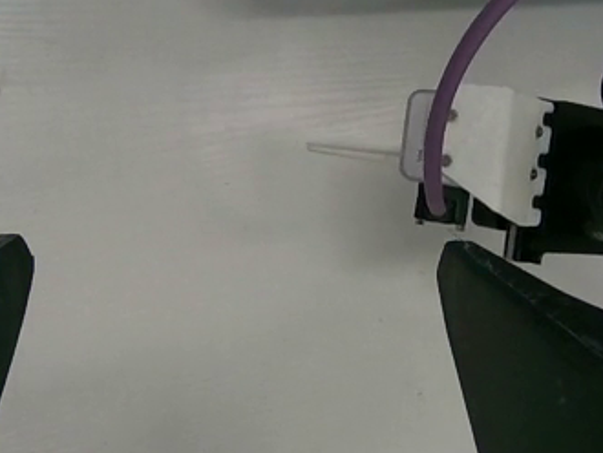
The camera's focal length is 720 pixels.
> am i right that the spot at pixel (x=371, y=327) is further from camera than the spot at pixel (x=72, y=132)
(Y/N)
Y
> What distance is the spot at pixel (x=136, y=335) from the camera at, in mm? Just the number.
371
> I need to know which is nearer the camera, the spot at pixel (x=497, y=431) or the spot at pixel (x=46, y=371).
spot at pixel (x=497, y=431)
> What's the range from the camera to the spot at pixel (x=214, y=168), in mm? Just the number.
387
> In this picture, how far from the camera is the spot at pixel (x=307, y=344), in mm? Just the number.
413
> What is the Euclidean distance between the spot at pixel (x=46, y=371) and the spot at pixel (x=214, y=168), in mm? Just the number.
134
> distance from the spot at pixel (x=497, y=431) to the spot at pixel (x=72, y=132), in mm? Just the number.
287
